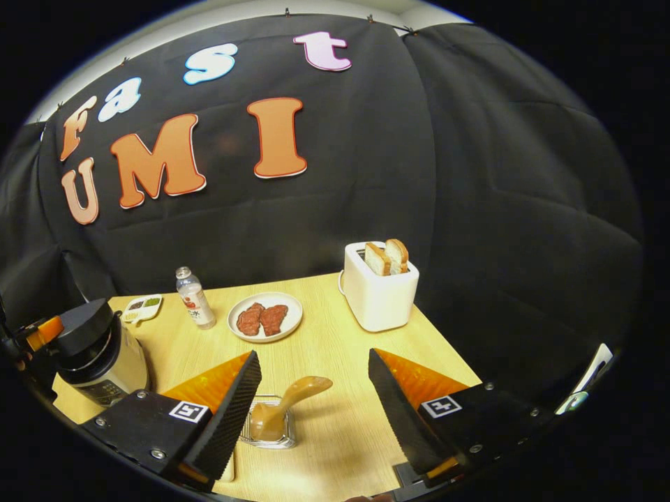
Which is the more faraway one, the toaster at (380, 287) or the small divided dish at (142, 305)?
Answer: the small divided dish
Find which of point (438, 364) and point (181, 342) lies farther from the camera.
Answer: point (181, 342)
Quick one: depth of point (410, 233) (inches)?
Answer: roughly 33.4 inches
